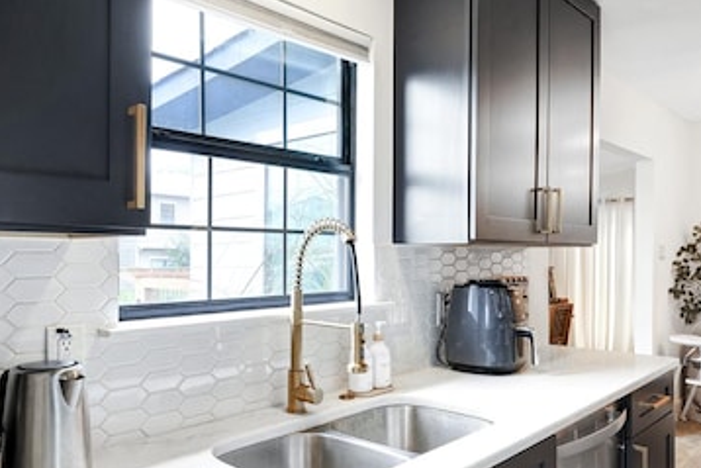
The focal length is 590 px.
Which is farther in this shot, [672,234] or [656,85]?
[672,234]

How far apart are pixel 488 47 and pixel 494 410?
1.14 m

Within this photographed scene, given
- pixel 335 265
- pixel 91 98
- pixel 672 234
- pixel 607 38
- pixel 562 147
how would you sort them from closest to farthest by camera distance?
pixel 91 98 < pixel 335 265 < pixel 562 147 < pixel 607 38 < pixel 672 234

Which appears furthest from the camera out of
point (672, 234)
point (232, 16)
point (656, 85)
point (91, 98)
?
point (672, 234)

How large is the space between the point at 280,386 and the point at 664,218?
3.96 m

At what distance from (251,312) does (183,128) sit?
0.54 meters

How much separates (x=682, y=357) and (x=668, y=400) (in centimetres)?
280

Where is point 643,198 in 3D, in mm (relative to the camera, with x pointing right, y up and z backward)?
(2129, 248, -4470)

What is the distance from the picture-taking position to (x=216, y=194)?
1.69m

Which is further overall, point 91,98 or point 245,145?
point 245,145

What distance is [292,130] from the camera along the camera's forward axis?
191 cm

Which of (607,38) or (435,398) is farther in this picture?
(607,38)

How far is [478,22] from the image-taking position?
1.94 metres

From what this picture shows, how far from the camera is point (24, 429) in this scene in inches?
39.3

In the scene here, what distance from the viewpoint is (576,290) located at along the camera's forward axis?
576cm

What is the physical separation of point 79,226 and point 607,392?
1650 millimetres

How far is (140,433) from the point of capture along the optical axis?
1.33 meters

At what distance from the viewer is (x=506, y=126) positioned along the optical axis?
2.08 m

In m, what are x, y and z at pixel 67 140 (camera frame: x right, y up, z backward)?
(-0.44, 0.15, -0.91)

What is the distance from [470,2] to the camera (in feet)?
6.35

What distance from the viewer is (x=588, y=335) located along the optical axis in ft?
18.9

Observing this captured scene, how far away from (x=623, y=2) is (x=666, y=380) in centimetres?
162

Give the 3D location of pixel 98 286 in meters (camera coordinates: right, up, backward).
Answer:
(-0.56, -0.12, -1.30)
